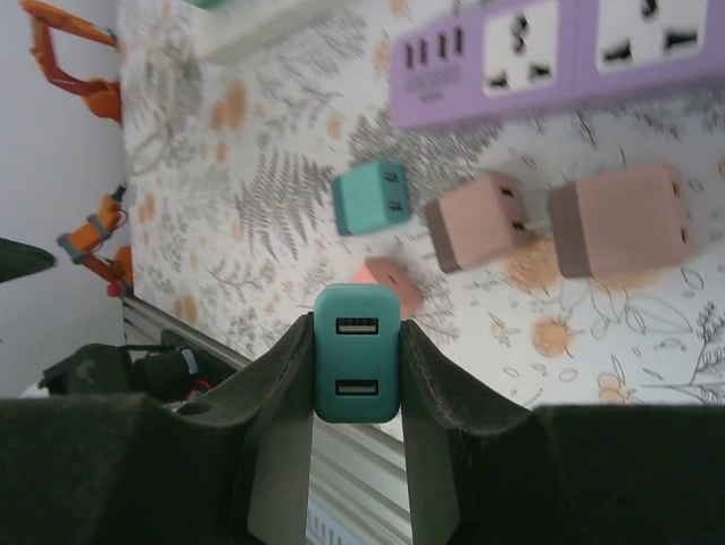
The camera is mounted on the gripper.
need distance the teal plug at pixel [357, 369] to the spot at [134, 69]
(in m) Just the number. 0.70
what depth is the teal plug at pixel [357, 369] at
(in m) Just the number. 0.10
Tell me how far it is between the spot at [257, 204] and the spot at [164, 192]. (in m) Just the number. 0.24
From this vantage point, how far off is the spot at [2, 348]? (in m) Just the number. 0.69
Depth to the spot at [134, 69], please. (in m) Just the number. 0.63
What is the distance between the camera and the spot at [52, 288]? (in m) Just the number. 0.72
How far from the camera would you say the spot at [257, 204] is? (in m) Just the number. 0.42
